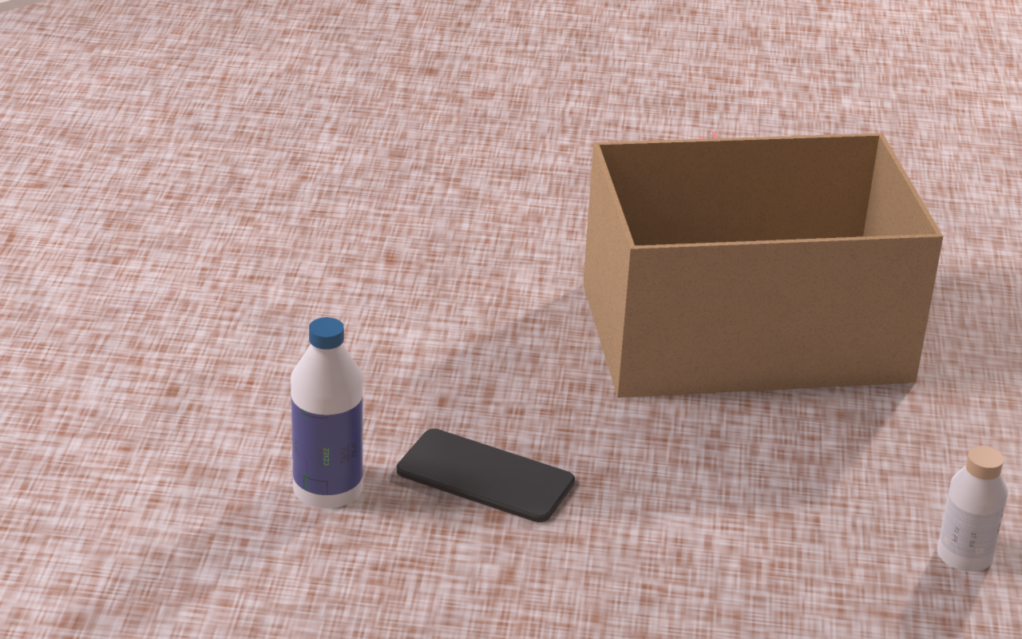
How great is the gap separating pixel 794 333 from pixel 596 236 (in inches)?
9.00

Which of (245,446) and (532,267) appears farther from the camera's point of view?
(532,267)

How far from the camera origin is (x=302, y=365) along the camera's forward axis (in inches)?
70.23

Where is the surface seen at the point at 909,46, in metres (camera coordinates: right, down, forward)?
(0.513, -0.351, 2.659)

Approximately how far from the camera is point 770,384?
79.40 inches

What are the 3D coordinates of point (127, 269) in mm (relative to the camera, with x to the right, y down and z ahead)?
(-399, -52, 2151)

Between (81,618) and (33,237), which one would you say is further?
(33,237)

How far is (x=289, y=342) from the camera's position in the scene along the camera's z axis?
205.4 cm

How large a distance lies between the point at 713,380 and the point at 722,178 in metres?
0.228

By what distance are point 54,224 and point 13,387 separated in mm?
298

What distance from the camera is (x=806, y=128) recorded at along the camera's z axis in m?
2.465

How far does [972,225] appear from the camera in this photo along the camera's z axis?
2.295m

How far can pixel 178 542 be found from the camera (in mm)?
1796

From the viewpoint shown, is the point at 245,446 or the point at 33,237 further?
the point at 33,237

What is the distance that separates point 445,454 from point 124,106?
0.767 metres

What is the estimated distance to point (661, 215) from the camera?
212.2 centimetres

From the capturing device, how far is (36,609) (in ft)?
5.641
